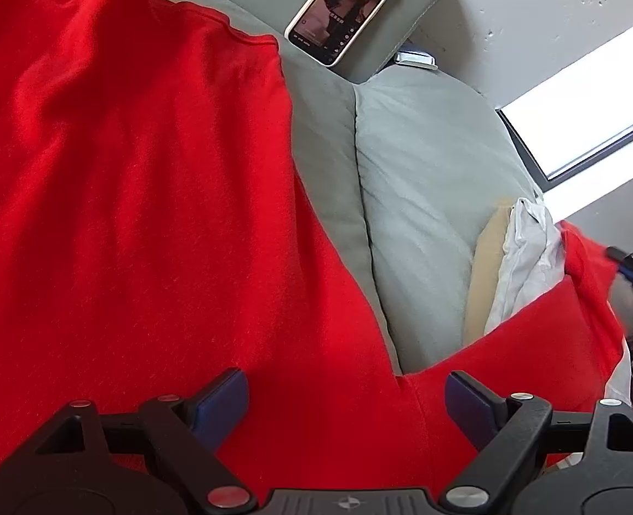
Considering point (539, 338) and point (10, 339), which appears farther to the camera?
point (539, 338)

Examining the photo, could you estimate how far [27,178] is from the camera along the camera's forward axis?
0.444 feet

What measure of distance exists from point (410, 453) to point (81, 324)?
6.09 inches

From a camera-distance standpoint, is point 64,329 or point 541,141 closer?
point 64,329

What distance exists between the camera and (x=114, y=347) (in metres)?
0.130

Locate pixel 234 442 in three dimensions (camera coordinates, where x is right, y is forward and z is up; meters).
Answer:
(-0.032, 0.140, -0.068)

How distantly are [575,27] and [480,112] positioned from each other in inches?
14.22

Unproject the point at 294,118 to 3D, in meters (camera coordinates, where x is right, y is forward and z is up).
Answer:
(-0.021, 0.341, 0.121)

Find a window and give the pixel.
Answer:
(620, 109)

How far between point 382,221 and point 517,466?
31.5 cm

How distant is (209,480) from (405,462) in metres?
0.136

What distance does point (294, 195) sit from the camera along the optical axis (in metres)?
0.247

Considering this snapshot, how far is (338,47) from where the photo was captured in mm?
482

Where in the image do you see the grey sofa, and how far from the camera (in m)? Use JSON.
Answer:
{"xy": [400, 202], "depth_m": 0.382}

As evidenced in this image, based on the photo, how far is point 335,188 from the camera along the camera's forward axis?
0.334 m

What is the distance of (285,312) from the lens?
0.195m

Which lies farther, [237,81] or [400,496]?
[237,81]

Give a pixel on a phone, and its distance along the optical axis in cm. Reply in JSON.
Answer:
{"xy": [340, 9], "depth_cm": 45.4}

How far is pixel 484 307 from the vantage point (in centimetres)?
29.3

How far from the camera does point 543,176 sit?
1.104 meters

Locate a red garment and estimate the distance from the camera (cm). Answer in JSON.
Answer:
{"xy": [115, 202], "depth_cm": 16.6}
